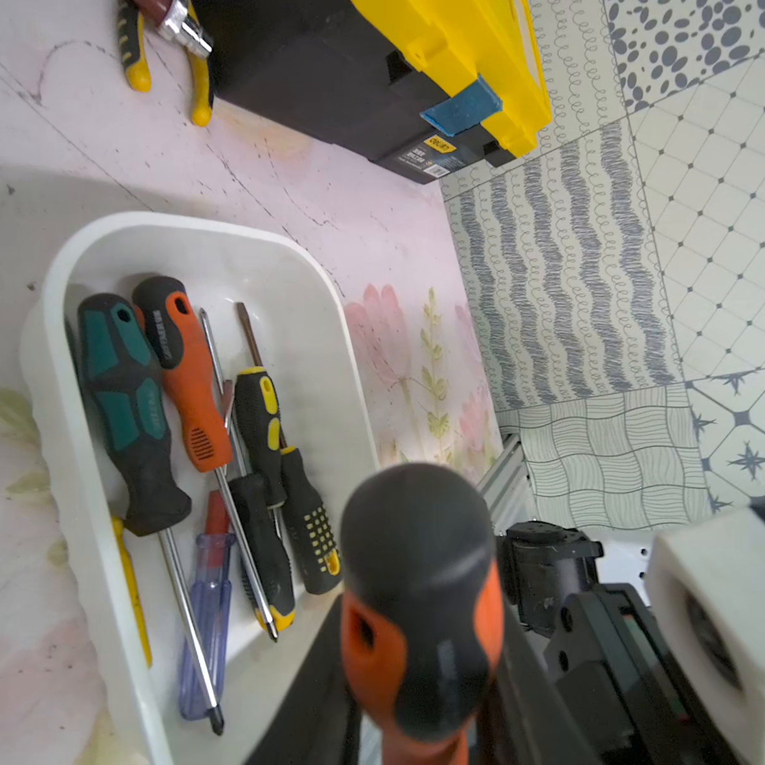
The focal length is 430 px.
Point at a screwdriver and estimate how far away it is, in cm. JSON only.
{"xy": [121, 378], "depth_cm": 19.7}
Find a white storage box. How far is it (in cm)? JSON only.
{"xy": [231, 264], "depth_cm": 26.1}
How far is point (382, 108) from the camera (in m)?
0.370
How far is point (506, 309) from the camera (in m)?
0.732
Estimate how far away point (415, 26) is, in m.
0.270
